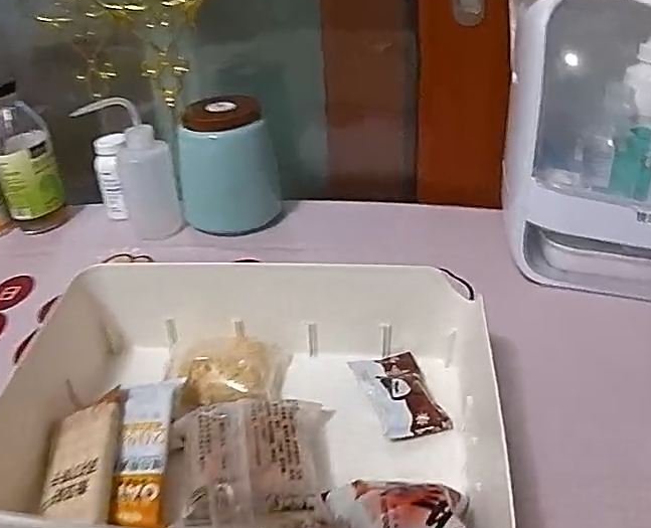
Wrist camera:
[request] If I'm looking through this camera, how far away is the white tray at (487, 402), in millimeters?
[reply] 361 mm, roughly.
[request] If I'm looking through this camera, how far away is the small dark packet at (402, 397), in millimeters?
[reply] 438 mm, roughly.
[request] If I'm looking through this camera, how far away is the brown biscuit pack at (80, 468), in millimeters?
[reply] 362 mm, roughly.
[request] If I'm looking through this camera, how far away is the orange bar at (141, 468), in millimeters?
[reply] 370 mm, roughly.
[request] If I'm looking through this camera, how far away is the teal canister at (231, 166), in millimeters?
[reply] 635 mm, roughly.
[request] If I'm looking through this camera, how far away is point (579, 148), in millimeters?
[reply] 515 mm, roughly.
